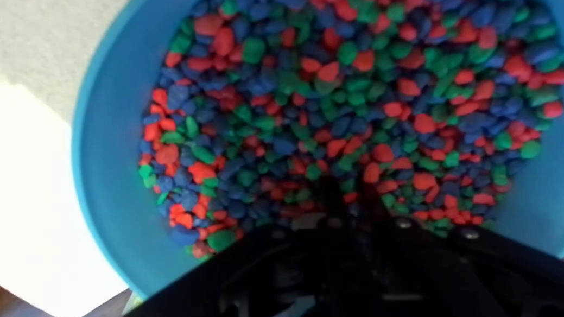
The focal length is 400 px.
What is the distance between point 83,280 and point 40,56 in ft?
0.46

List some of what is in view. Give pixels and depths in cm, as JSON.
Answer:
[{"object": "blue bowl", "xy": [107, 147], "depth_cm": 12.8}]

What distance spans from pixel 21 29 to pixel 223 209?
0.359 feet

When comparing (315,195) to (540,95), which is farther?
(315,195)

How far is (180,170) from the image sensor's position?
0.503 feet

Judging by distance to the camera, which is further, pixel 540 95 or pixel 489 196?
pixel 489 196

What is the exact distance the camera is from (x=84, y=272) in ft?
0.77

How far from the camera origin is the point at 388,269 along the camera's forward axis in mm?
125

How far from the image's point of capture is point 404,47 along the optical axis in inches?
5.07

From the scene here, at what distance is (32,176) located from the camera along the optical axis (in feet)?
0.65

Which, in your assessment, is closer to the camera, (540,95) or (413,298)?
(413,298)

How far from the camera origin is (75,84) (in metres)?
0.17

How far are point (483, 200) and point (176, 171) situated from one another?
4.95 inches

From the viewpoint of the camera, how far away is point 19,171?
19.5cm

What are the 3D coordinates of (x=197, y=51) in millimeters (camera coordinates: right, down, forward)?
(-27, -34, 127)

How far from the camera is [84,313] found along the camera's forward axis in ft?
0.84

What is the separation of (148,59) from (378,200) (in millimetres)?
93

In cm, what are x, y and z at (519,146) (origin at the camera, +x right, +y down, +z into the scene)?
(8.8, -0.4, 15.0)
